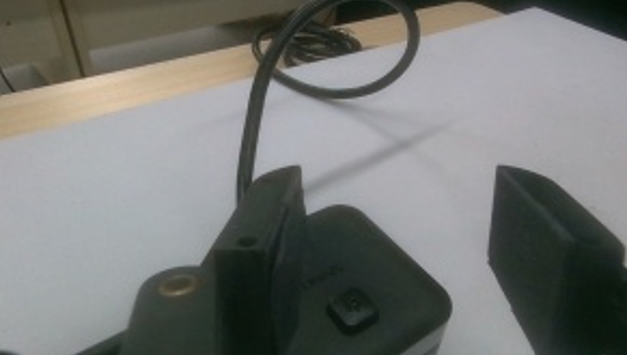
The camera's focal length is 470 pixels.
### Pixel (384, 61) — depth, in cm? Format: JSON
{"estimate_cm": 40.5}

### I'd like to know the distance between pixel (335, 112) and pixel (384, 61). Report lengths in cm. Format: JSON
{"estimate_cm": 10.2}

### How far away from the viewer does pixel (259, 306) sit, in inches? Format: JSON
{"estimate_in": 3.0}

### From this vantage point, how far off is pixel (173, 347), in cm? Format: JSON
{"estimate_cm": 6.0}

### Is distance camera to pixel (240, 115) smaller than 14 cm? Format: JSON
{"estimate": false}

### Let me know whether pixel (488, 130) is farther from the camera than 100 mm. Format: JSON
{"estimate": true}

